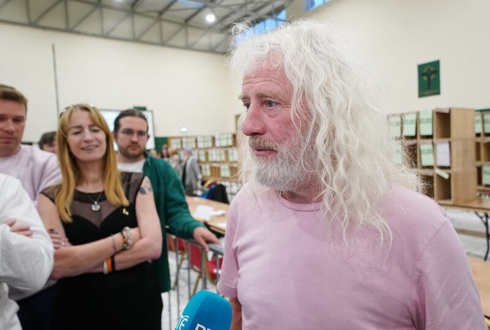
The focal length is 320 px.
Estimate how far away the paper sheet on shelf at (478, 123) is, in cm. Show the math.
Edges: (478, 113), (478, 134)
True size ≈ 35.3 cm
Apparent size = 134 - 113 = 21 px
Depth = focal length × true size / apparent size = 320 × 35.3 / 21 = 537.9 cm
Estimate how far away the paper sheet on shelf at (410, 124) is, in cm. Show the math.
Edges: (409, 112), (409, 136)
True size ≈ 28.2 cm
Apparent size = 136 - 112 = 24 px
Depth = focal length × true size / apparent size = 320 × 28.2 / 24 = 376.0 cm
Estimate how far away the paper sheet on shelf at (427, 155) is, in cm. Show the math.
Edges: (426, 142), (427, 166)
True size ≈ 27.0 cm
Apparent size = √((427 - 426)² + (166 - 142)²) = 24 px
Depth = focal length × true size / apparent size = 320 × 27.0 / 24 = 360.0 cm
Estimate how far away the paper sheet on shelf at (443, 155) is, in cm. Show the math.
Edges: (442, 141), (443, 166)
True size ≈ 28.3 cm
Apparent size = √((443 - 442)² + (166 - 141)²) = 25 px
Depth = focal length × true size / apparent size = 320 × 28.3 / 25 = 362.2 cm
